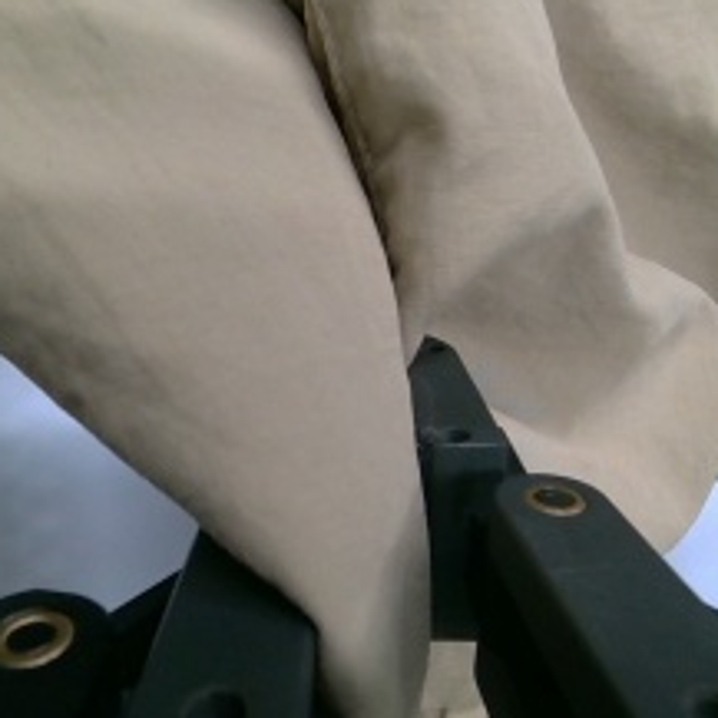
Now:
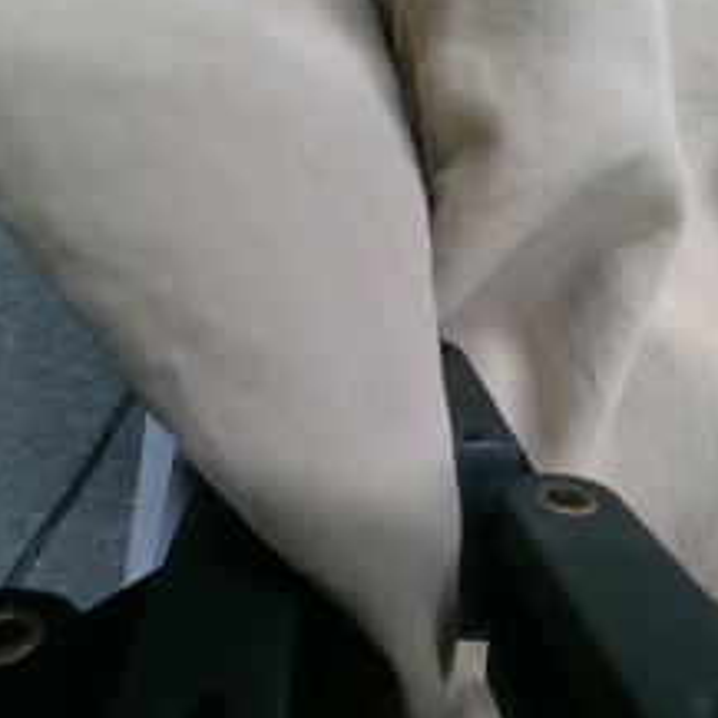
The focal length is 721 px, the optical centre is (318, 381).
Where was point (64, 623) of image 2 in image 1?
on the gripper
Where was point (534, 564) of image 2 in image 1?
on the gripper
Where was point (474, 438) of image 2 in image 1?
on the gripper
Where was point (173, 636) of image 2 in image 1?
on the gripper
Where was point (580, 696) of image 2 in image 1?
on the gripper
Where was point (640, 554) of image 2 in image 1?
on the gripper
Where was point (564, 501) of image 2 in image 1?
on the gripper
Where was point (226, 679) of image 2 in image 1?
on the gripper
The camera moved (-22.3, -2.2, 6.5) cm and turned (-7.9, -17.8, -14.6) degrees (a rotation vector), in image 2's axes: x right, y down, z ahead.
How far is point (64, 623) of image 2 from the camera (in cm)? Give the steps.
In image 1: it moves with the camera, so can't triangulate
Depth by eye ≈ 6.3 cm
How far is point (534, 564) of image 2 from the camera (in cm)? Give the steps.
In image 1: it moves with the camera, so can't triangulate
Depth by eye ≈ 6.7 cm
